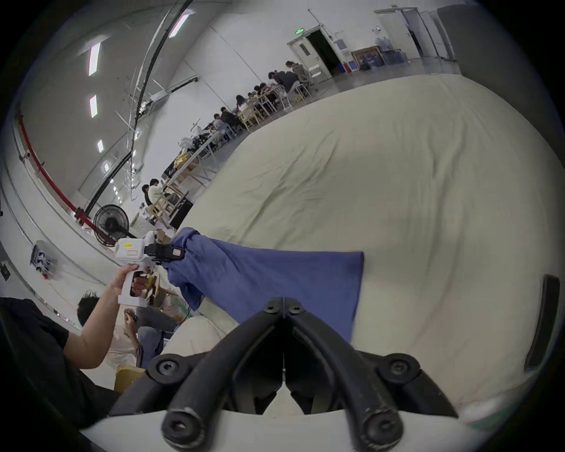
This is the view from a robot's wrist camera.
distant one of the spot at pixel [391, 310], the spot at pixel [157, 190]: spot at pixel [157, 190]
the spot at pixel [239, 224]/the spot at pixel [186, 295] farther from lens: spot at pixel [239, 224]
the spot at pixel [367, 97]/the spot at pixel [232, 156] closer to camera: spot at pixel [367, 97]
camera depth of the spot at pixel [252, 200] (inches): 23.1
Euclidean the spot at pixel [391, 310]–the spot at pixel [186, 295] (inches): 19.9
